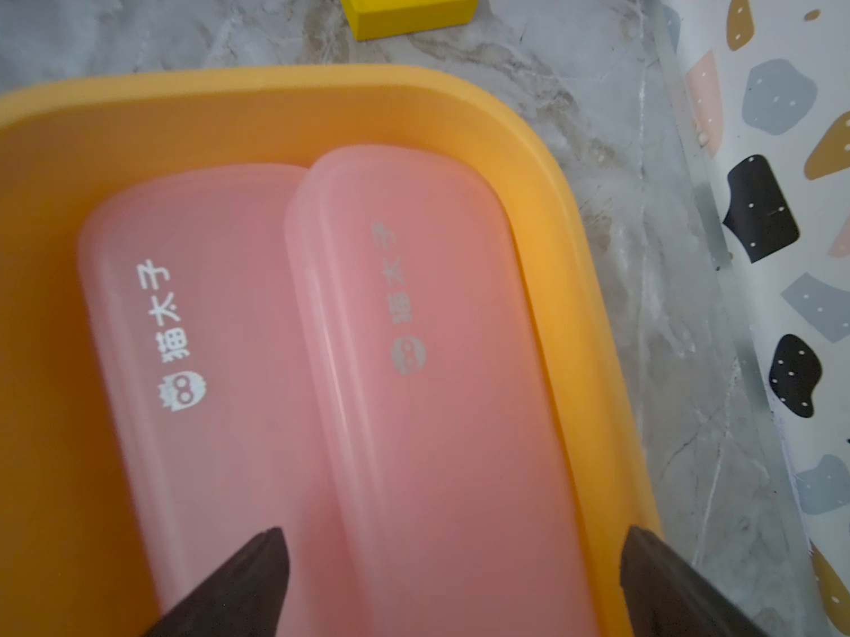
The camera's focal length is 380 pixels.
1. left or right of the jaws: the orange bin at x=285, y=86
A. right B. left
B.
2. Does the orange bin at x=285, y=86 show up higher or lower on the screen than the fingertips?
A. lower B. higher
B.
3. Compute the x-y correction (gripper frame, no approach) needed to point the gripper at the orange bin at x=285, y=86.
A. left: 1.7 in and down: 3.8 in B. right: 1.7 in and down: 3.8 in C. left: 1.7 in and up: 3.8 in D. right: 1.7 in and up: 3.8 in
C.
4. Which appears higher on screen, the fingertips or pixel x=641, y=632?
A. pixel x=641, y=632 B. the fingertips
B.
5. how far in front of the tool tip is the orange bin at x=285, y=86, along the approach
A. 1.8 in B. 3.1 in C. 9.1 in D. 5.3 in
A.
